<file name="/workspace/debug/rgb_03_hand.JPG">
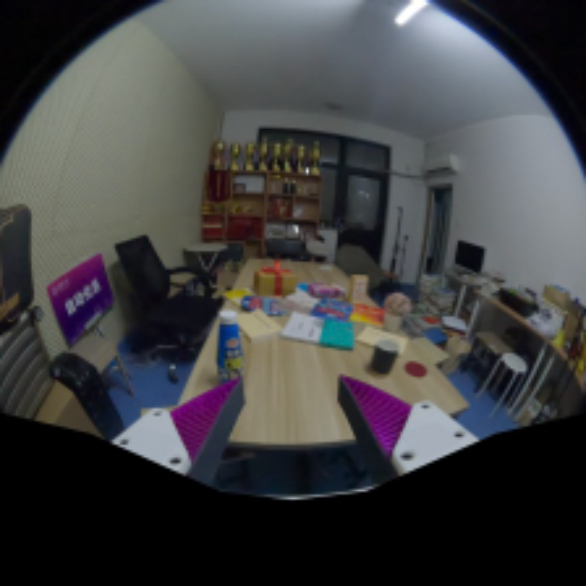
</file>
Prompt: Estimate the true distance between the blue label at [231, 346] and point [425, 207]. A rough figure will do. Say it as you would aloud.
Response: four hundred fifty-three centimetres

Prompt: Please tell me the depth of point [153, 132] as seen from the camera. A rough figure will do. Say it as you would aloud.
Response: one hundred thirty-nine centimetres

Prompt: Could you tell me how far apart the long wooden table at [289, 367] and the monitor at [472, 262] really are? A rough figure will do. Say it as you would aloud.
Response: two hundred ninety-two centimetres

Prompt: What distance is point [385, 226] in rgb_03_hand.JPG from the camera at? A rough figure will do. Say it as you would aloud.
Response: three hundred eighty centimetres

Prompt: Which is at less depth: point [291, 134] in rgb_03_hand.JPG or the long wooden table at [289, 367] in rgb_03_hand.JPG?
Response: the long wooden table at [289, 367] in rgb_03_hand.JPG

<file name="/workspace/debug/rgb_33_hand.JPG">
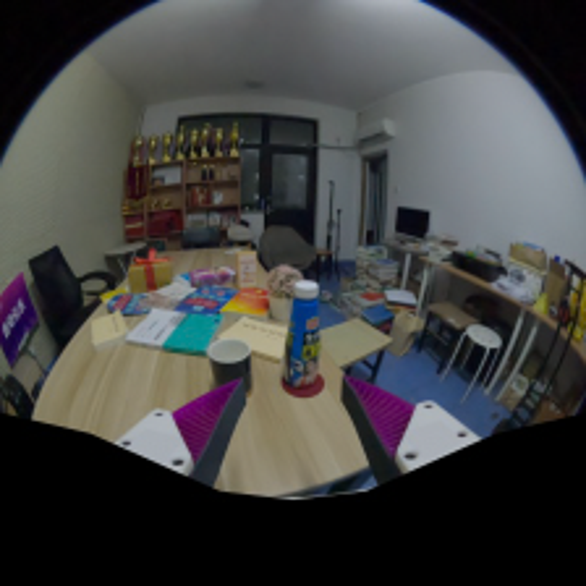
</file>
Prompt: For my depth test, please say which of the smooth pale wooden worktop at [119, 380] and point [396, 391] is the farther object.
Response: point [396, 391]

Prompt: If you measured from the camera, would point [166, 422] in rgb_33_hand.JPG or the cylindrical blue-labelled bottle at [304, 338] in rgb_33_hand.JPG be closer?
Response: point [166, 422] in rgb_33_hand.JPG

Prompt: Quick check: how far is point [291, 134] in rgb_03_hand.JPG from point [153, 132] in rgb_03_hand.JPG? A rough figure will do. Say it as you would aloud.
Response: two hundred forty-nine centimetres

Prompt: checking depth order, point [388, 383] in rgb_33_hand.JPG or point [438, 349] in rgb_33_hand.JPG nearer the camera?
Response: point [388, 383] in rgb_33_hand.JPG

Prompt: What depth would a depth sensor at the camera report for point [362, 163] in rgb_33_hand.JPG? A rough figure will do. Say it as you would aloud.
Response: three hundred fifty centimetres

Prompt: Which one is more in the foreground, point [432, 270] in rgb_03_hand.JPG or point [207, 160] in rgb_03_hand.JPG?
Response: point [207, 160] in rgb_03_hand.JPG

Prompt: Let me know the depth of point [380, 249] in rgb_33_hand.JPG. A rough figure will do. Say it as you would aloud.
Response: two hundred fifty centimetres

